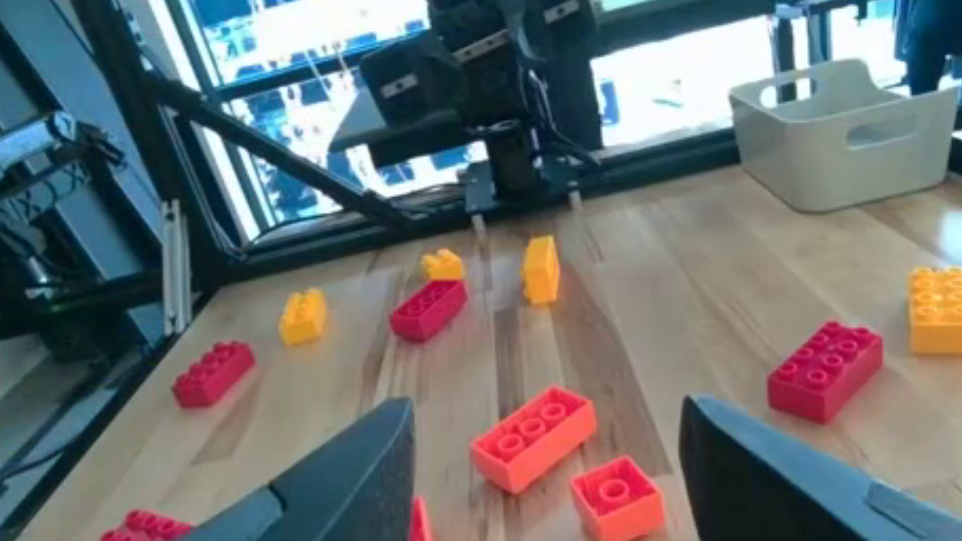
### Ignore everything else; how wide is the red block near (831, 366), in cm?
About 3.5 centimeters

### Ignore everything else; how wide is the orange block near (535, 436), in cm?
About 3.5 centimeters

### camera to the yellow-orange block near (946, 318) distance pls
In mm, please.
About 371 millimeters

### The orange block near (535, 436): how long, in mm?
About 69 millimeters

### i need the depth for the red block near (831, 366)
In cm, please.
About 35.7 centimeters

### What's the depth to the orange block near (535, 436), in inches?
About 14.2 inches

